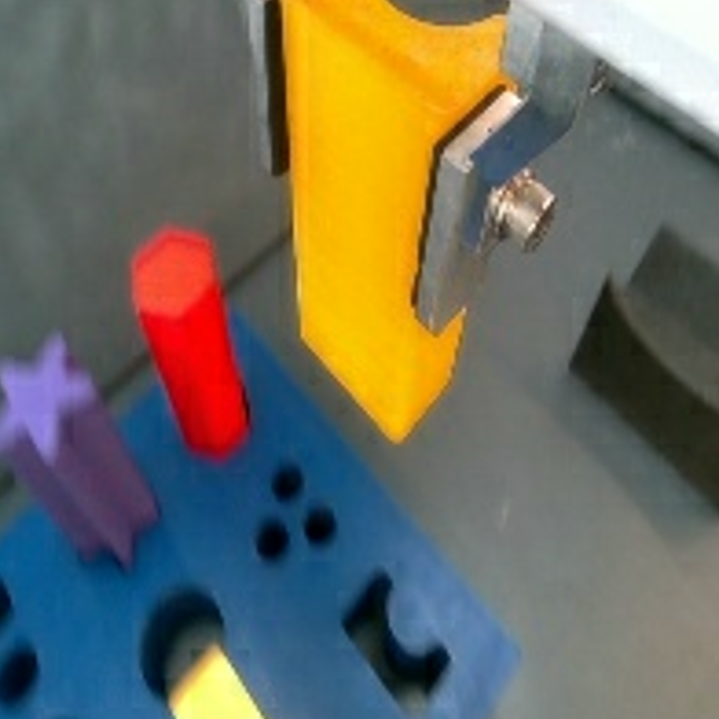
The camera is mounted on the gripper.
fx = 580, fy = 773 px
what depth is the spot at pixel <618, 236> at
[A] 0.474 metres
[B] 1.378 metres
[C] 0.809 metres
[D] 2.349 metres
[A]
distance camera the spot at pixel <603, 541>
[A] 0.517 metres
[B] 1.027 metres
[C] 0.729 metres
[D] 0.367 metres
[D]
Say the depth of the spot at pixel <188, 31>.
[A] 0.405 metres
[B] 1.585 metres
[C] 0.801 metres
[A]
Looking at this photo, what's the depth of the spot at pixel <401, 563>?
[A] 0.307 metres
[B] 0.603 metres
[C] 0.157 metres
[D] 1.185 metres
[A]
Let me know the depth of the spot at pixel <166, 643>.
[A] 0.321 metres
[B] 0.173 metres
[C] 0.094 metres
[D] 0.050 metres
[A]
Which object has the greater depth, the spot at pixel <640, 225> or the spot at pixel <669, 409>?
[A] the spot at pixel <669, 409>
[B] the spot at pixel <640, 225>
[B]
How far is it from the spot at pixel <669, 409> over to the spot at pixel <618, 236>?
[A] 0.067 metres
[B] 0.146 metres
[B]
